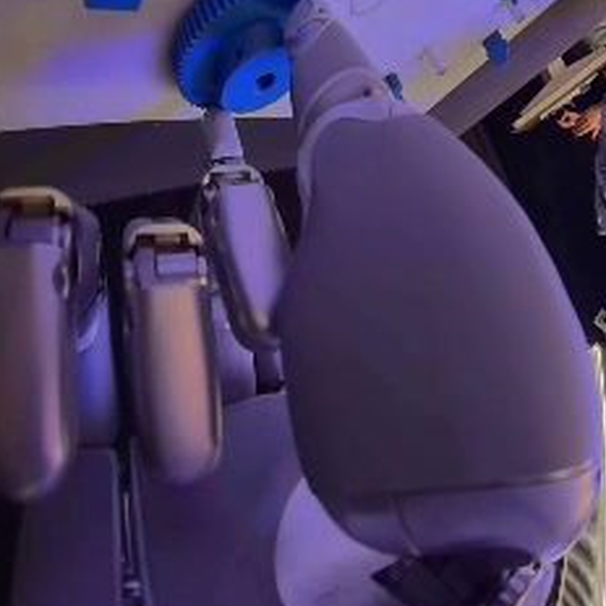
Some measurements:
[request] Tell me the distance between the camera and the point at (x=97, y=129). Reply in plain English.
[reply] The point at (x=97, y=129) has a depth from the camera of 5.2 inches.
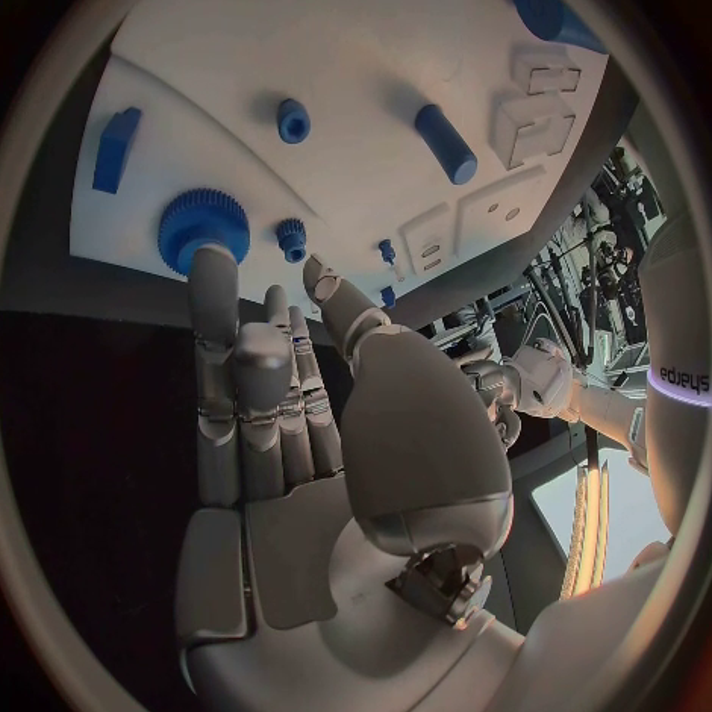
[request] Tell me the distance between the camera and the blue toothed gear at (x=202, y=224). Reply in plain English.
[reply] The blue toothed gear at (x=202, y=224) has a depth from the camera of 3.4 inches.
